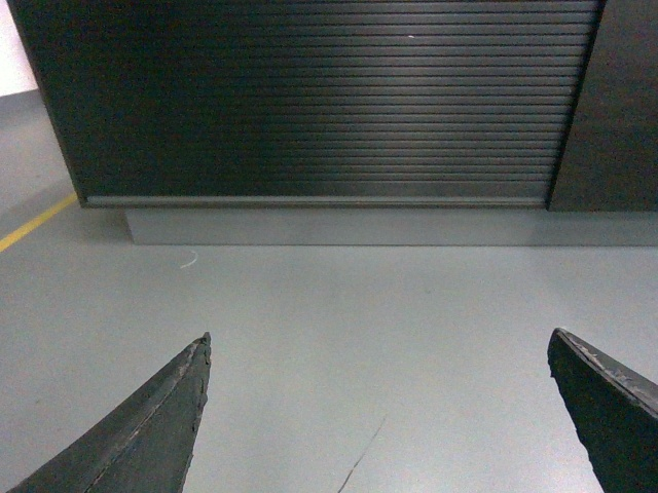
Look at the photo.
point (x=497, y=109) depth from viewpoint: 40.7 inches
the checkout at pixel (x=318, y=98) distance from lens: 41.1 inches
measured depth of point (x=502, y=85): 39.6 inches
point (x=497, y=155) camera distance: 42.9 inches
